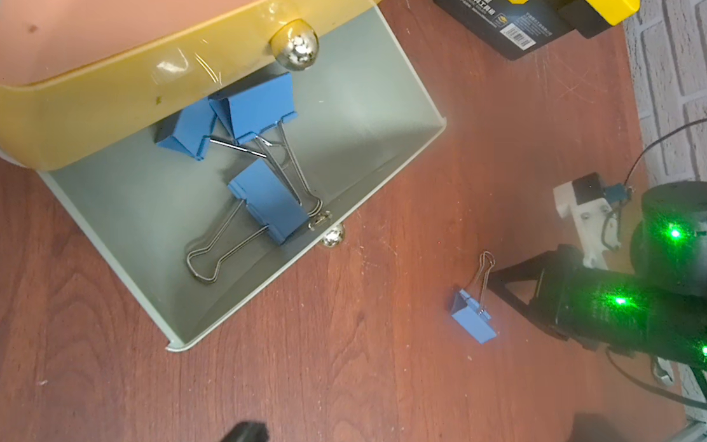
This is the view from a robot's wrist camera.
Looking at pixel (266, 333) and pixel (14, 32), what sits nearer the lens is pixel (14, 32).
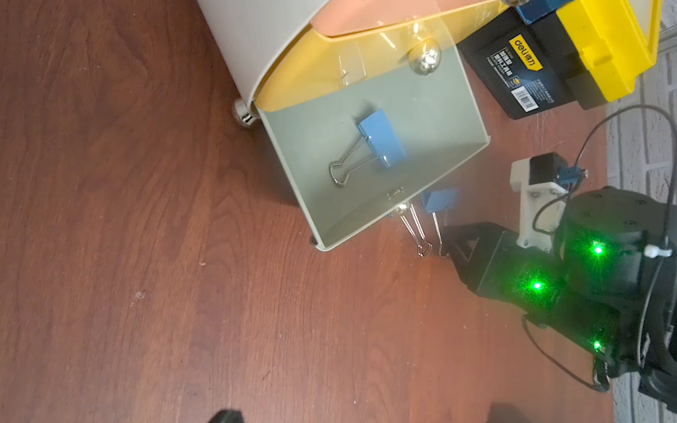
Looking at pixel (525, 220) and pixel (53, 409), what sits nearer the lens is pixel (53, 409).
